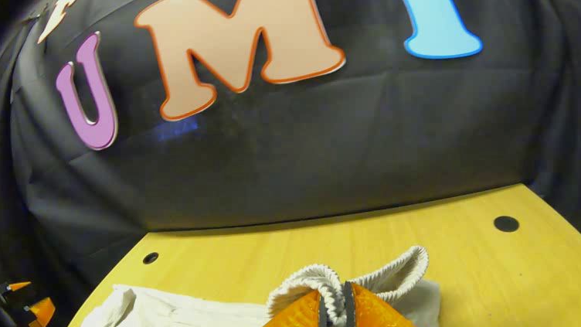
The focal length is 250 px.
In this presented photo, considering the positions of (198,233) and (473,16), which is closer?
(473,16)

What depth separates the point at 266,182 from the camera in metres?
0.564

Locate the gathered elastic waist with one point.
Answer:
(331,280)

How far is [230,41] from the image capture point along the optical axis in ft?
1.441

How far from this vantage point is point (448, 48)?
37.2cm

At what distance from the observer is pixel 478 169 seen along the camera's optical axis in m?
0.463

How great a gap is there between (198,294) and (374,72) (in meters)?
0.577

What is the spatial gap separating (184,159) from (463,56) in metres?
0.680

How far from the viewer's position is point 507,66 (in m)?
0.348

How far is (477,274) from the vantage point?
26.9 cm

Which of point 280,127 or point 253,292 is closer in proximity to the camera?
point 253,292

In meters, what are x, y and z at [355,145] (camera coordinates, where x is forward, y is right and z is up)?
(0.498, 0.133, 0.043)

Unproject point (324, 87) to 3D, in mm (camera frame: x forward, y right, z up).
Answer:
(457, 62, 167)

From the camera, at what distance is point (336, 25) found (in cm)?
39.8

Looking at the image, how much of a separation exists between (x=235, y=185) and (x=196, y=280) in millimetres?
261

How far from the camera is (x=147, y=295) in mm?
293

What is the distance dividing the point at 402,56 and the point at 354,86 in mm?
122
